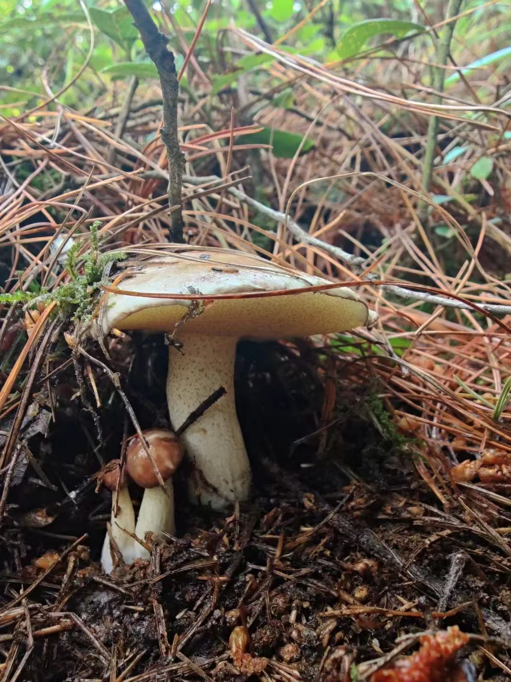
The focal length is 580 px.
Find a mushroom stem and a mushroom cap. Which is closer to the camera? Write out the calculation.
Mushroom stem: at (215, 422), depth: about 21.1 cm
Mushroom cap: at (227, 311), depth: about 17.6 cm
Comparison: 17.6 < 21.1
Closer: mushroom cap
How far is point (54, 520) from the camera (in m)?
0.189
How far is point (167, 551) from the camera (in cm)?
17.9
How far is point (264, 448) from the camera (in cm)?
23.3
